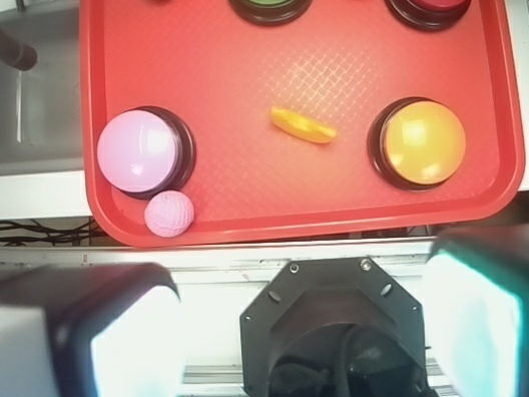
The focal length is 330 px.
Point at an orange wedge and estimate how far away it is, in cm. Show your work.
Location: (303, 125)
Endpoints: (271, 114), (332, 140)
Span in pixels = √((332 − 271)² + (140 − 114)²) = 66 px
Physical span ≈ 5.8 cm
Distance from the camera = focal length × physical span ÷ span in pixels = 330 × 5.8 ÷ 66 = 29.0 cm
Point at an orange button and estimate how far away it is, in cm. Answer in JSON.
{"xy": [424, 141], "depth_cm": 28.1}
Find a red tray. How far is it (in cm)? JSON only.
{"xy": [506, 91], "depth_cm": 31.2}
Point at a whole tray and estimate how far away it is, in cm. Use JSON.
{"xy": [301, 196], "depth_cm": 31.3}
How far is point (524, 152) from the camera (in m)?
0.309
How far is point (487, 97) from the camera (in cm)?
32.3
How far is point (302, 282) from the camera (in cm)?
28.2
